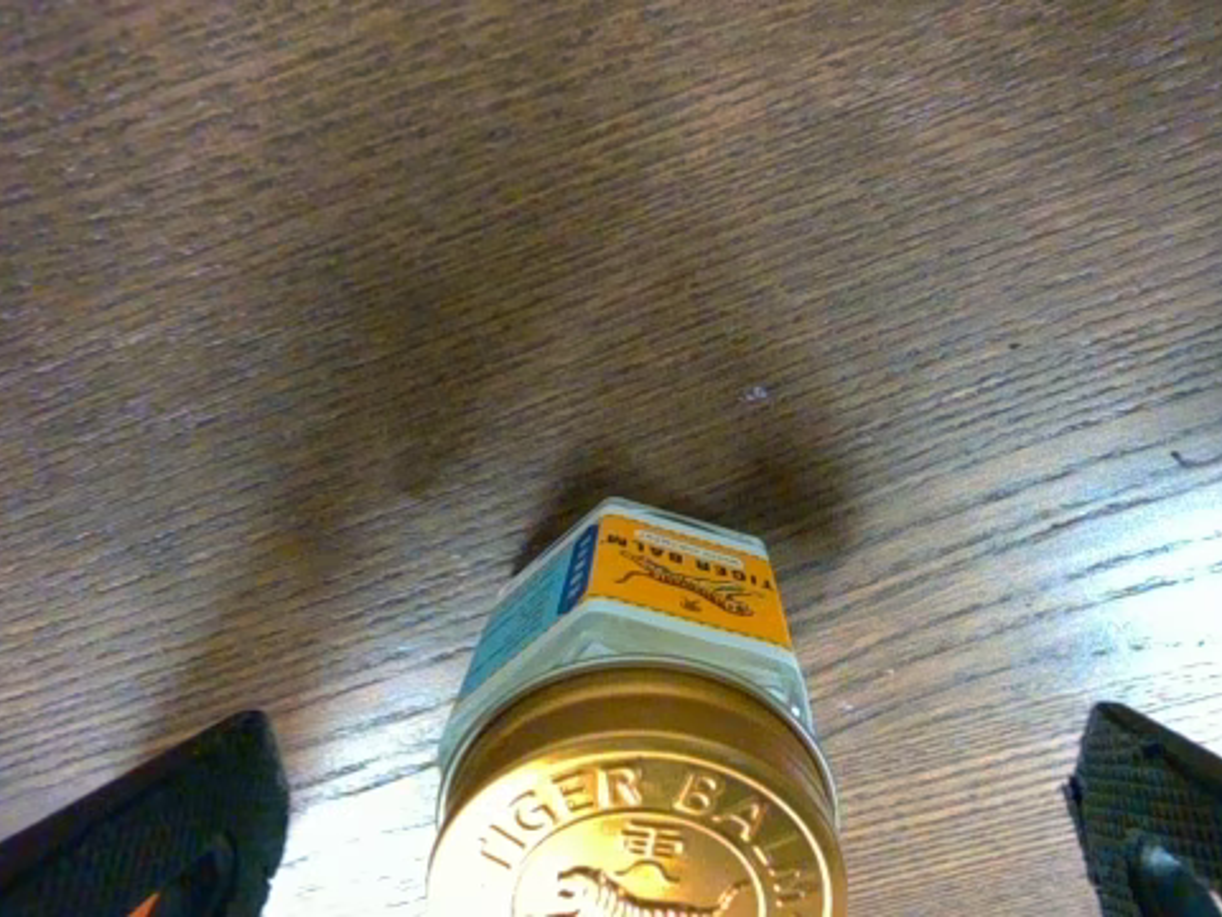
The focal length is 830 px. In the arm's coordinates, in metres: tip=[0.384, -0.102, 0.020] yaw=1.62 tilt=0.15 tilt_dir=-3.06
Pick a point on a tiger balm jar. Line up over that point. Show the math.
Tiger balm jar: at (632, 739)
Spot straight below the gripper: (680, 752)
Offset right in the picture ≈ -0.004 m
Offset up in the picture ≈ 0.013 m
Picture right, in the arm's axes = (cos(yaw), sin(yaw)) = (cos(1.62), sin(1.62)) = (-0.049, 0.999)
Picture up, in the arm's axes = (-sin(yaw), cos(yaw)) = (-0.999, -0.049)
Move = offset right × picture right + offset up × picture up = -0.004 × (-0.049, 0.999) + 0.013 × (-0.999, -0.049) = (-0.013, -0.005) m
Target = tip + move = (0.384, -0.102) + (-0.013, -0.005) = (0.371, -0.107) m
Distance to move = √((-0.013)² + (-0.005)²) = 0.014 m
Lined up to begin with (within 0.02 m)? 0.014 < 0.02, so yes
